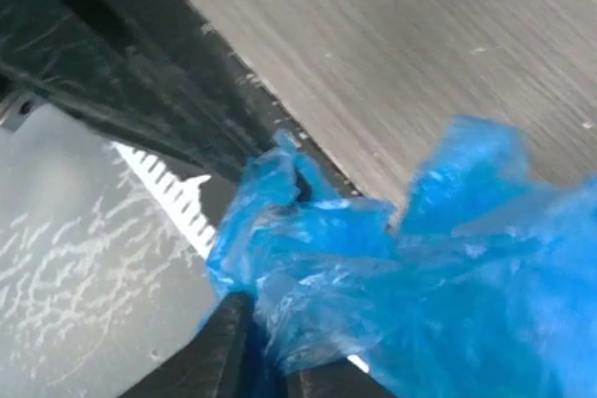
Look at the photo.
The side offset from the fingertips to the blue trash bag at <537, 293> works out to 2.2 in right.
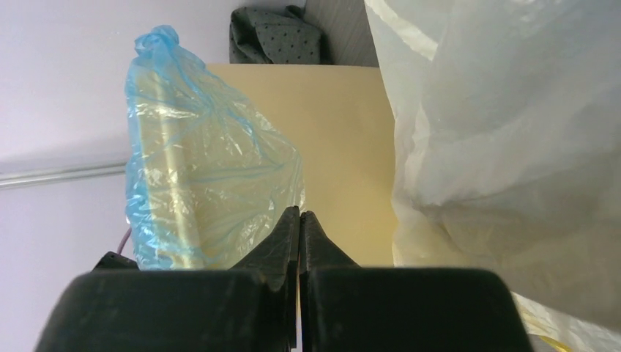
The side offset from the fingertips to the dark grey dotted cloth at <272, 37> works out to 1.8 in left.
